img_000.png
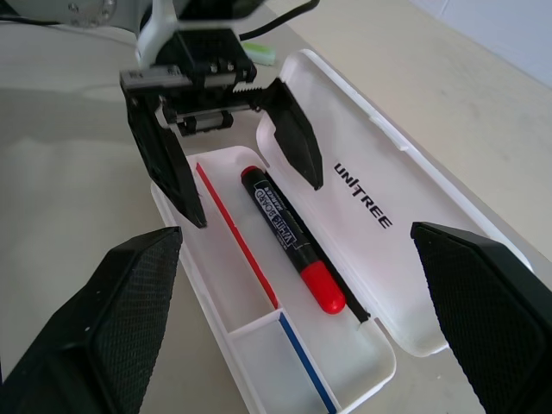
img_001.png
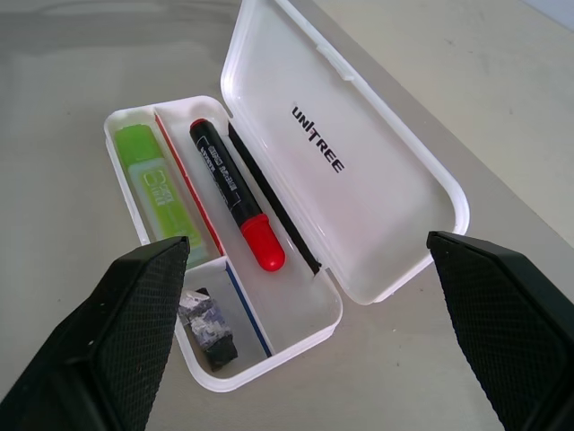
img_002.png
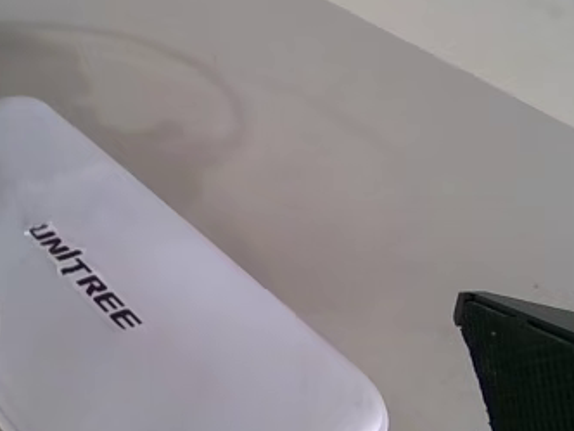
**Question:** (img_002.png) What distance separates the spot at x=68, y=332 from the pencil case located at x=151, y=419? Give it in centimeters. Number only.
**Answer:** 3.6

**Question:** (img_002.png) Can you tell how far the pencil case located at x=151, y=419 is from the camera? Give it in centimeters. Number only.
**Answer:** 16.1

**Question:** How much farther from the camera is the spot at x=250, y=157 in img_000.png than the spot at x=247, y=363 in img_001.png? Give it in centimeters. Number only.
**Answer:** 10.0

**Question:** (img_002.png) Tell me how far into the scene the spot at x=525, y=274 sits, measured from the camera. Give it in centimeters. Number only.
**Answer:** 24.6

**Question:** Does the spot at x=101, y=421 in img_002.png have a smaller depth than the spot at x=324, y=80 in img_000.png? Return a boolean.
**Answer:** true

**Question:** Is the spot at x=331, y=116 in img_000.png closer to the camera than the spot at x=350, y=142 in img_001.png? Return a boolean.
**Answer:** false

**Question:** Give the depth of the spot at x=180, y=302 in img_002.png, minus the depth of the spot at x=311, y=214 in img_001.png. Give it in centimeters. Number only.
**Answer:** -4.0

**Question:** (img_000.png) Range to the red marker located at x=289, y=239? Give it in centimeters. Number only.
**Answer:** 24.0

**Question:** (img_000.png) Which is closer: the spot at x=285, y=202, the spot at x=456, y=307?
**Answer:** spot at x=456, y=307

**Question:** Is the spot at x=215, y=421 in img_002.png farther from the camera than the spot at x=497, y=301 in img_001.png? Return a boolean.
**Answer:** true

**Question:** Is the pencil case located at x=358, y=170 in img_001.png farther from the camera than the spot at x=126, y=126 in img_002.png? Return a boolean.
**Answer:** false

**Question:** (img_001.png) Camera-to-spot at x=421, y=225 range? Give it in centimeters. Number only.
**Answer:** 16.8

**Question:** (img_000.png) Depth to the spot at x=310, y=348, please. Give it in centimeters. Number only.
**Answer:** 21.1

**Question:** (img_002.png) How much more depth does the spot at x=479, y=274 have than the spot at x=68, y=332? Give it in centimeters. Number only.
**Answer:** 6.6

